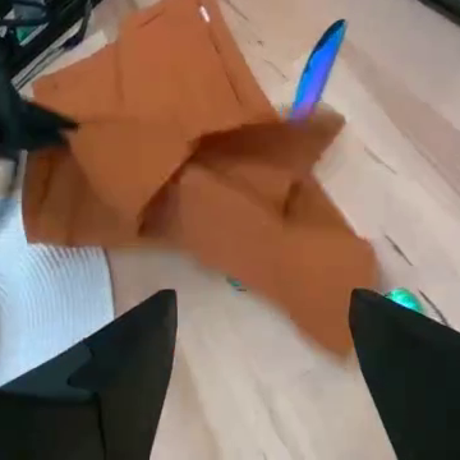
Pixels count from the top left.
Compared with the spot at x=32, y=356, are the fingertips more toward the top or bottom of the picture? top
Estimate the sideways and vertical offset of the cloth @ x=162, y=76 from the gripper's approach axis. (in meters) left 0.068, up 0.057
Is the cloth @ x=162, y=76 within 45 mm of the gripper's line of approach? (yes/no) no
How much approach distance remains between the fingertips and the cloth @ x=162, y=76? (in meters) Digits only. 0.314
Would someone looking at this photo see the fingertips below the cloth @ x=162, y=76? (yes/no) yes
